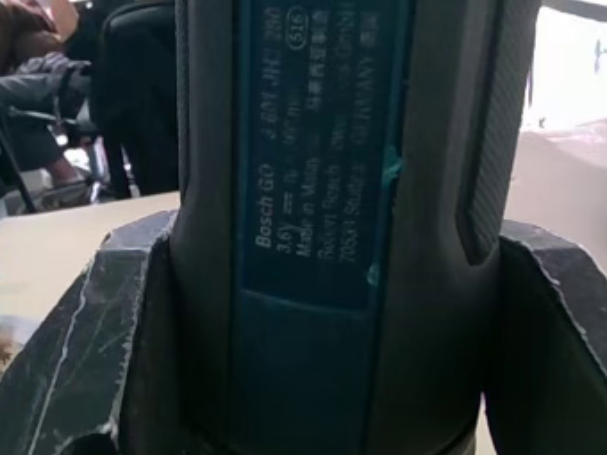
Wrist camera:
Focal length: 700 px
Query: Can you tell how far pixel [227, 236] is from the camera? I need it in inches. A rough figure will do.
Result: 3 in
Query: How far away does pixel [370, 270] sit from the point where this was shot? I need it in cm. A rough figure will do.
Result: 7 cm
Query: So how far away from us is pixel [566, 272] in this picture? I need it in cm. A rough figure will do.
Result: 7 cm
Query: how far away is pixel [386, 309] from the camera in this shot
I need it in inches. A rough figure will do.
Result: 3 in
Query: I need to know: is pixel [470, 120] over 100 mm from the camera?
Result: No
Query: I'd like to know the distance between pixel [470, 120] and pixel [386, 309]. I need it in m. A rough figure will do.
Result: 0.02 m
